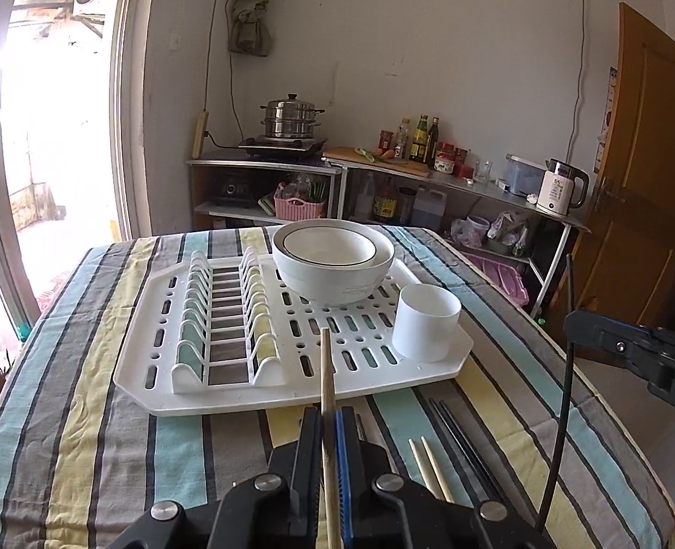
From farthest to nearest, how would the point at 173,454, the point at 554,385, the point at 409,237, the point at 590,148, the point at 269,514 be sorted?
the point at 590,148
the point at 409,237
the point at 554,385
the point at 173,454
the point at 269,514

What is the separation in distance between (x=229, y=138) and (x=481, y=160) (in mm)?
1351

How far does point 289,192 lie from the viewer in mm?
1492

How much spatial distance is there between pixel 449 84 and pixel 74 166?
7.071 ft

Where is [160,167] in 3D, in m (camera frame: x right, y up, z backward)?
(-0.757, 0.496, -1.272)

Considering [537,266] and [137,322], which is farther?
[537,266]

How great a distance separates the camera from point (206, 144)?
151.7cm

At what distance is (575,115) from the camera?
1.33 meters

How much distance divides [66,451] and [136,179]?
1.32 metres

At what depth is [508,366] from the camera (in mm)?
374

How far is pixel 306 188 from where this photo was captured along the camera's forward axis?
1473 millimetres

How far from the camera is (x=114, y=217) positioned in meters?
1.28

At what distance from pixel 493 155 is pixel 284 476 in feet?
6.04

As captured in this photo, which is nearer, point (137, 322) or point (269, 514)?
point (269, 514)

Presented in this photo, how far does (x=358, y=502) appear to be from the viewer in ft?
0.21

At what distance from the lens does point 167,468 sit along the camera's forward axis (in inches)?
8.27

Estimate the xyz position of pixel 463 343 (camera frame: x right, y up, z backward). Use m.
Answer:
(0.151, -0.078, -0.372)
